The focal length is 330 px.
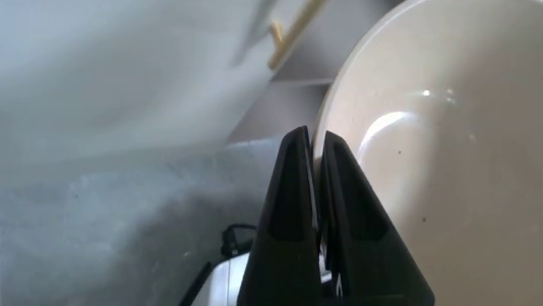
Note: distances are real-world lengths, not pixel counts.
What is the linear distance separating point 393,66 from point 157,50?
239 mm

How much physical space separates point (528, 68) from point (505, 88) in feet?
0.041

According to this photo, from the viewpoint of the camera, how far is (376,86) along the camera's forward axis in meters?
0.152

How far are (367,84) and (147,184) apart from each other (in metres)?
0.690

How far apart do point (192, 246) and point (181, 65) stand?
52.4 cm

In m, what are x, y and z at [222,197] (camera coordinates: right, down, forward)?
(-0.118, 0.109, 0.815)

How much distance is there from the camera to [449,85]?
0.162 m

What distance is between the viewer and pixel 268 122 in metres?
0.689

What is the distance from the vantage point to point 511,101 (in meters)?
0.155

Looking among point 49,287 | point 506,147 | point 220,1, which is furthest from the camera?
point 49,287

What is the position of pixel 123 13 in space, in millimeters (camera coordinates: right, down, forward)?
(-112, -106, 259)

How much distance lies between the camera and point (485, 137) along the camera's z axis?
163 millimetres

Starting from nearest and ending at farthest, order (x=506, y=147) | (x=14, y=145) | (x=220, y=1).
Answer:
(x=506, y=147), (x=220, y=1), (x=14, y=145)

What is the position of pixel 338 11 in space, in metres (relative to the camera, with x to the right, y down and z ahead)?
(0.099, -0.208, 0.484)

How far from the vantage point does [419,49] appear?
0.481ft

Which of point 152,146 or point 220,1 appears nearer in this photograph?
point 220,1

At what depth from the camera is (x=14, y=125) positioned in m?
0.395

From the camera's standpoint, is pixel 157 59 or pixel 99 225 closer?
pixel 157 59

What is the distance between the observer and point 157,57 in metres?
0.325

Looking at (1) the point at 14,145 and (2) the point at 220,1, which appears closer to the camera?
(2) the point at 220,1

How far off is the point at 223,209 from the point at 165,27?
57.8 cm

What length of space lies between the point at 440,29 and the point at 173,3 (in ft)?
0.660

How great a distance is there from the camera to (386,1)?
52.8 centimetres
